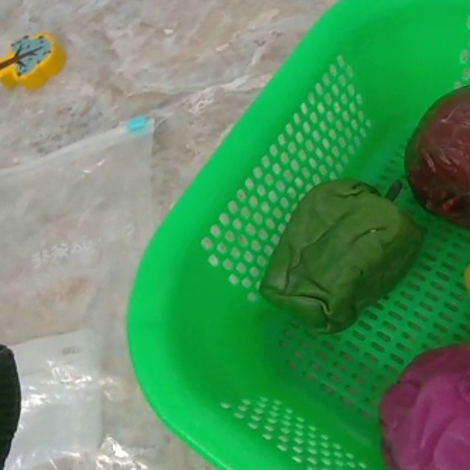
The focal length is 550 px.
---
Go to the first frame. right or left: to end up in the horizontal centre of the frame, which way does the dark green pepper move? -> left
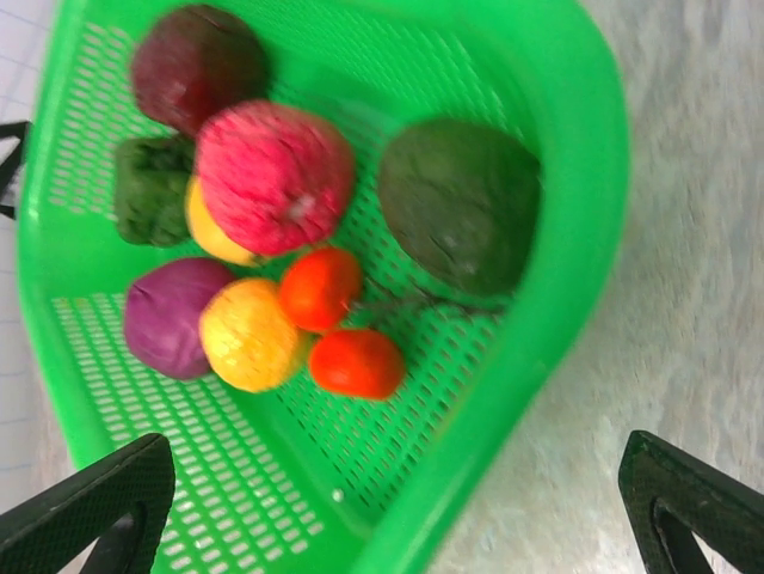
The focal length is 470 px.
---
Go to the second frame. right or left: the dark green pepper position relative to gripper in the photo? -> left
